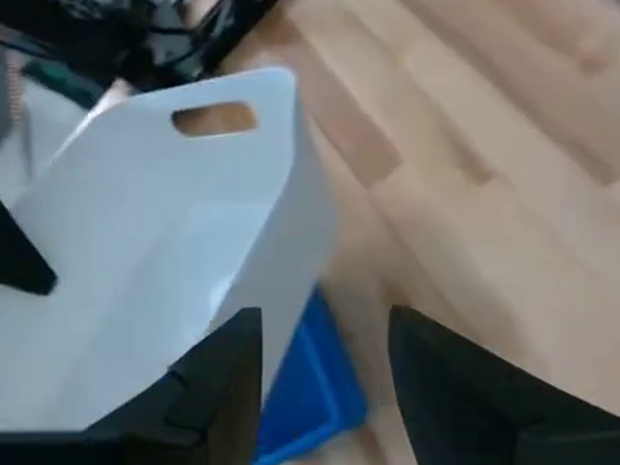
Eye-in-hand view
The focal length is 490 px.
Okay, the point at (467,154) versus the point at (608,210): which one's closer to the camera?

point at (608,210)

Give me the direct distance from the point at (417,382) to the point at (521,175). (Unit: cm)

31.3

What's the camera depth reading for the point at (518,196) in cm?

35.9

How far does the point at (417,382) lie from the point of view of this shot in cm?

8.8

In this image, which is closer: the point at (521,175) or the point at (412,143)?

point at (521,175)

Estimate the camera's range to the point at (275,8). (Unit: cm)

60.8

